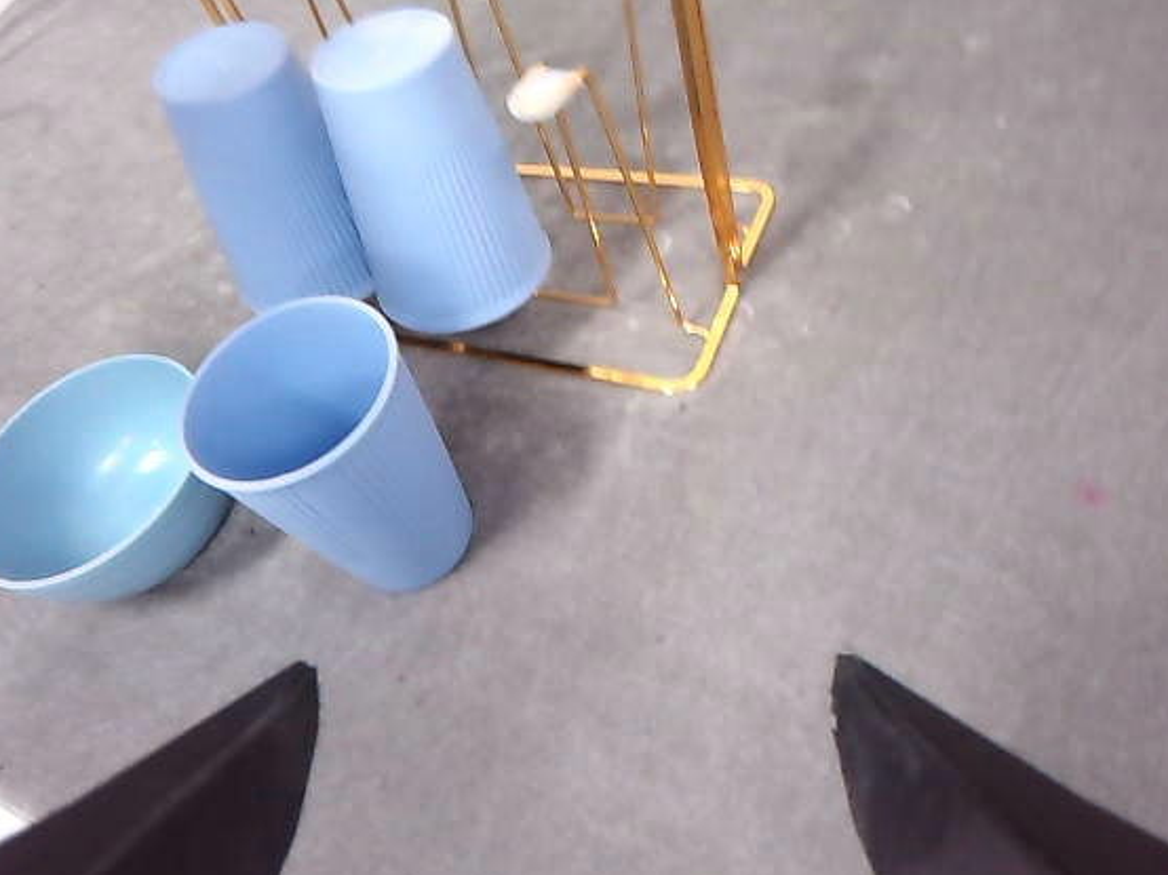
Could you tell me how far apart the bowl at <83, 507> and the placed cup at <308, 422> really are, in inches? No need to be exact.
Answer:
From the bowl at <83, 507> to the placed cup at <308, 422> it is 6 inches.
Could you tell me whether the placed cup at <308, 422> would fit into a gap 1 inch wide?
Answer:
No.
What's the biggest dimension of the placed cup at <308, 422>, in inches? No need to be exact.
Answer:
Taking its longest dimension, the placed cup at <308, 422> measures about 4 inches.
